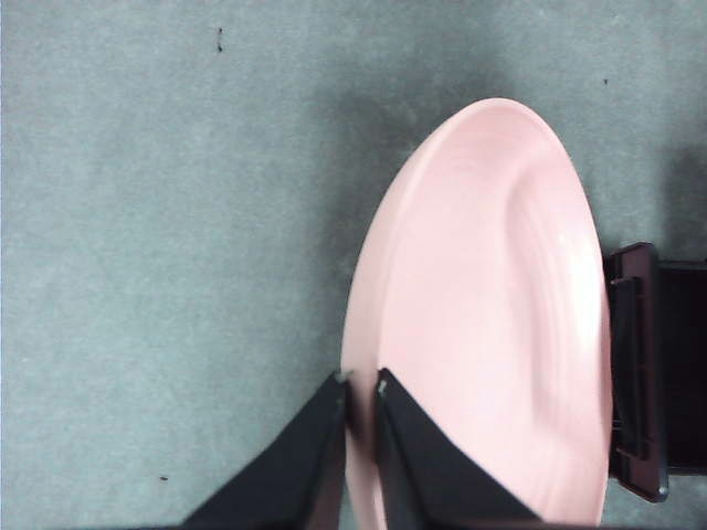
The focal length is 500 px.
**Question:** The surface at (431,231) and the surface at (536,255): which one is nearer to the camera?
**Answer:** The surface at (431,231), I think.

**Question:** The surface at (583,453) or the surface at (34,117): which one is farther away from the camera?
**Answer:** The surface at (34,117) is deeper.

**Question:** How far back from the lens is the surface at (268,203)? I need it in m.
**Answer:** Around 0.29 m.

**Question:** Is the surface at (37,219) less than 0.61 m from the camera? Answer yes or no.
**Answer:** yes

**Question:** What's the distance from my viewpoint to the surface at (372,56)? I need it in m.
**Answer:** I'd say 0.31 m.

**Question:** Can you estimate how far the surface at (268,203) is from the surface at (536,255)? I need it in m.
**Answer:** Roughly 0.15 m in a straight line.

